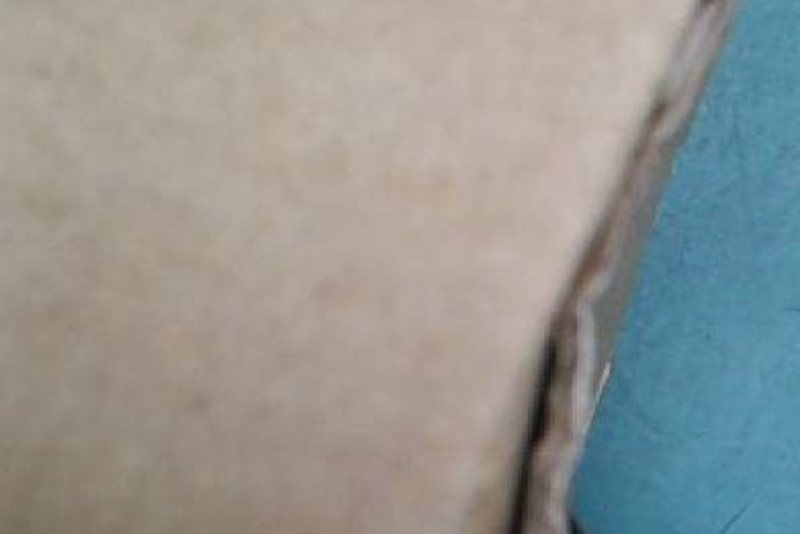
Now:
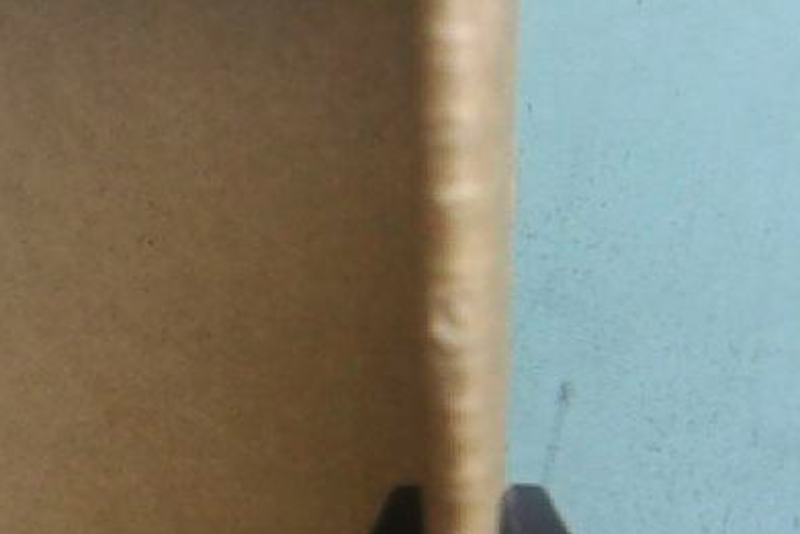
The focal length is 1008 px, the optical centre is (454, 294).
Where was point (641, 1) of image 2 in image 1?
out of view
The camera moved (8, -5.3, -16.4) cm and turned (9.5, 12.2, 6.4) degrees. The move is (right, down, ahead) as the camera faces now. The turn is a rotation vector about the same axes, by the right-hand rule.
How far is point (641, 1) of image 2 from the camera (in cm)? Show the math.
Match in image 1: out of view, so can't triangulate
Depth ~ 52.5 cm
